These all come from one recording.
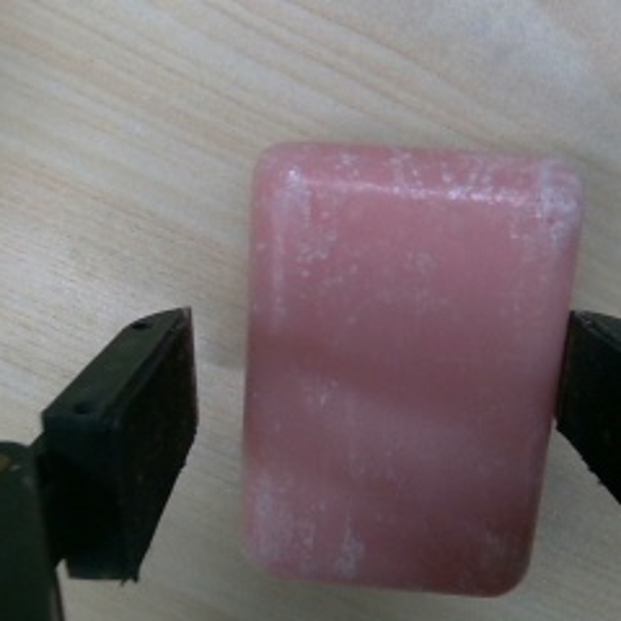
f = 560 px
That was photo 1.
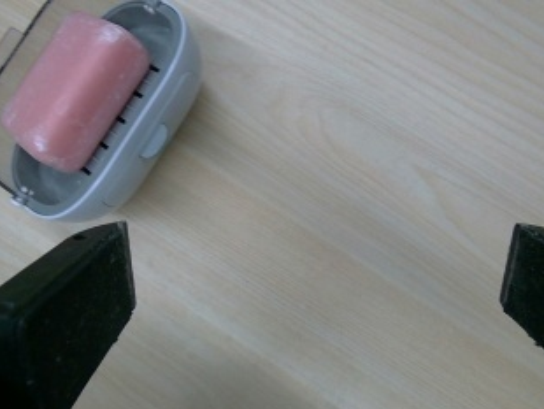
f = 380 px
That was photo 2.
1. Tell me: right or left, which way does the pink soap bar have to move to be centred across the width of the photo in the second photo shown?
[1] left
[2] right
[2]
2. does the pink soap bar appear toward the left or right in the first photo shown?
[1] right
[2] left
[1]
